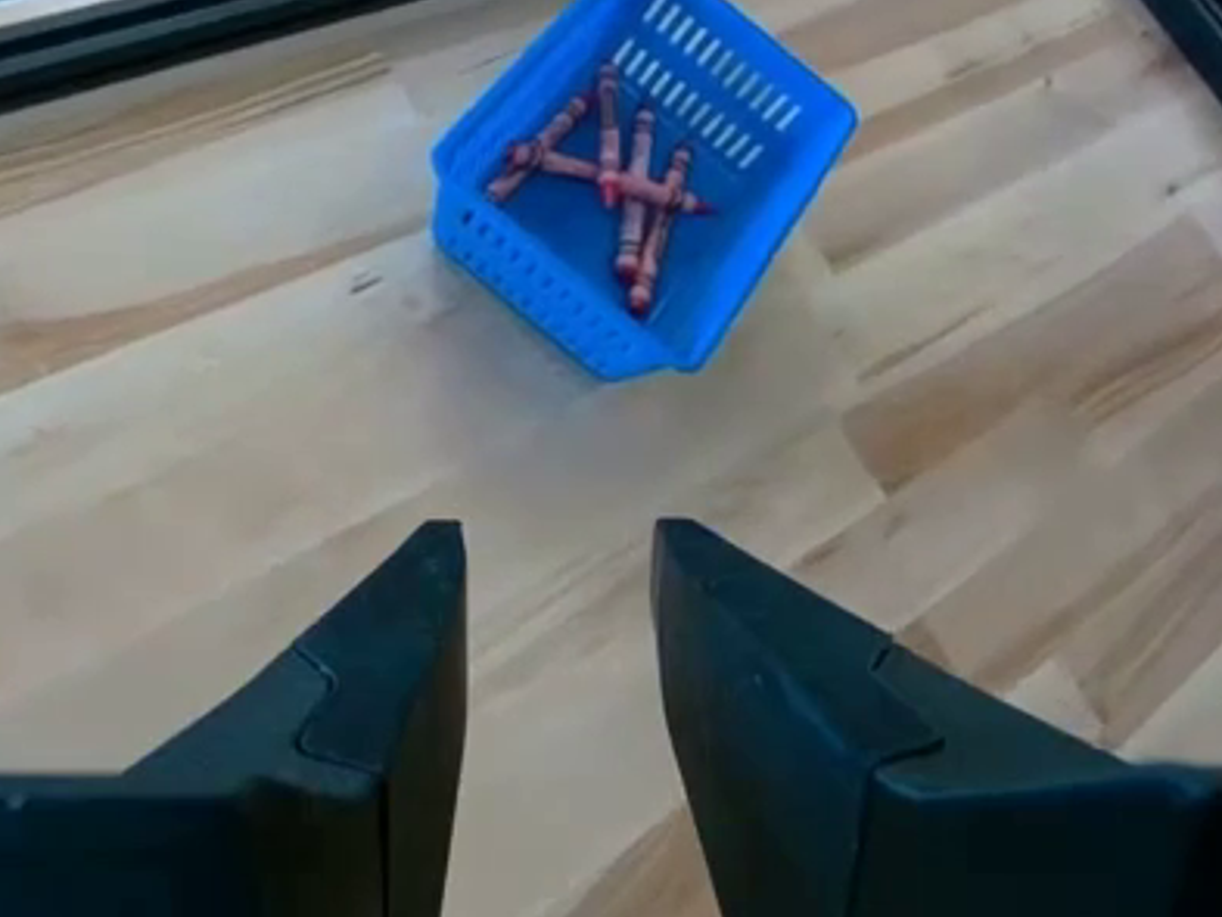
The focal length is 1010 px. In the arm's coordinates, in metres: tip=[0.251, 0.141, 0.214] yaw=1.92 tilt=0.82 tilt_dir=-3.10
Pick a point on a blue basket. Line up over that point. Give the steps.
Blue basket: at (741, 104)
Going straight down, the gripper lands at: (282, 747)
Error right in the picture ~ 0.165 m
Error up in the picture ~ 0.254 m
Picture right, in the arm's axes = (cos(yaw), sin(yaw)) = (cos(1.92), sin(1.92)) = (-0.342, 0.940)
Picture up, in the arm's axes = (-sin(yaw), cos(yaw)) = (-0.940, -0.342)
Move = error right * picture right + error up * picture up = 0.165 * (-0.342, 0.940) + 0.254 * (-0.940, -0.342) = (-0.295, 0.068) m
Target = tip + move = (0.251, 0.141) + (-0.295, 0.068) = (-0.044, 0.209) m
Distance to move = sqrt((-0.295)**2 + 0.068**2) = 0.303 m
Lined up before moving (within 0.02 m)? 0.303 >= 0.02, so no
